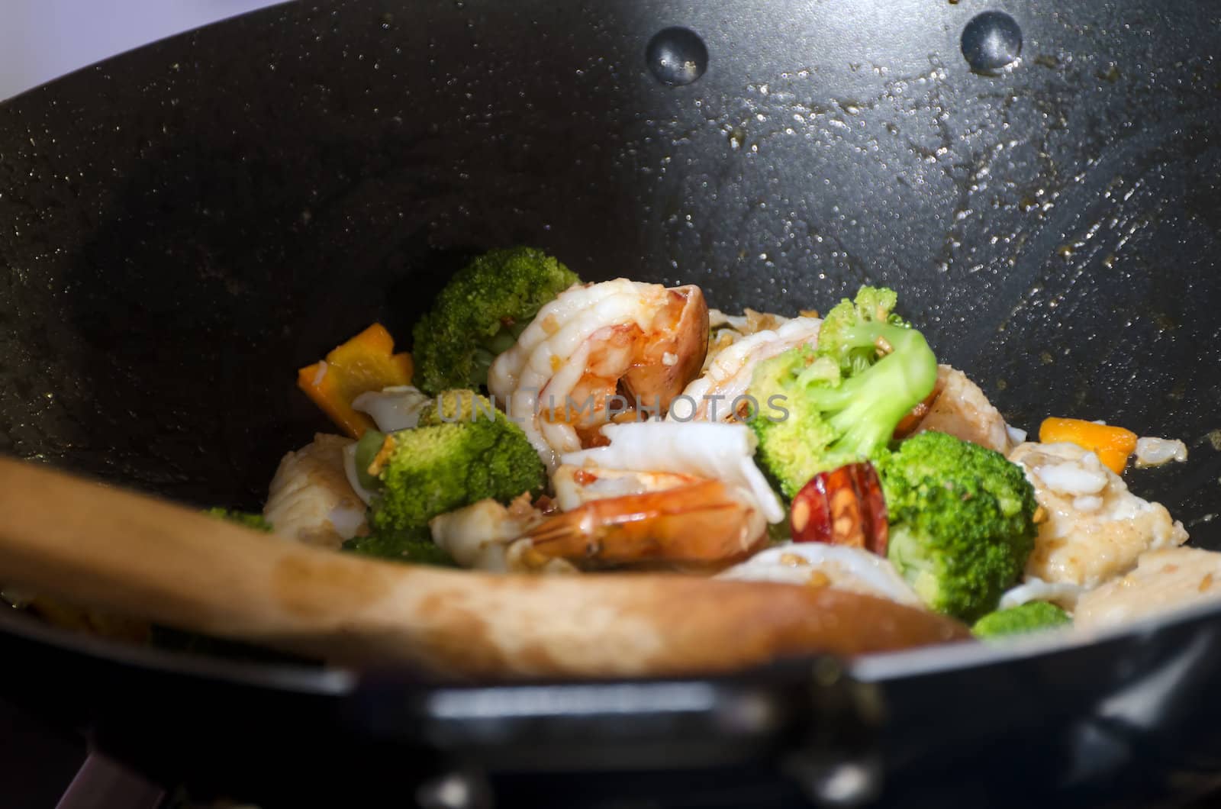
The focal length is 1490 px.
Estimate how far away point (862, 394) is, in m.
0.351
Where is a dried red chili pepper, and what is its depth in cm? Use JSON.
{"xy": [842, 508], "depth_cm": 33.1}
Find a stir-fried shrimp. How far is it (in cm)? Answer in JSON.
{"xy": [659, 497], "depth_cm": 32.1}
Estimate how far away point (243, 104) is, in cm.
37.7
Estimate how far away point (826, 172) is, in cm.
40.6
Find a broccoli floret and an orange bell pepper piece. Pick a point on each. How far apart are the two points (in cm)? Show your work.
Broccoli floret: pixel (839, 390), depth ~ 35.4 cm
Orange bell pepper piece: pixel (354, 376), depth ~ 39.3 cm
Gap in the image plane ~ 12.2 cm
Depth gap = 39.3 - 35.4 = 3.9 cm
Straight-line distance = sqrt(gap in the image plane**2 + depth gap**2) = sqrt(12.2**2 + 3.9**2) = 12.8 cm
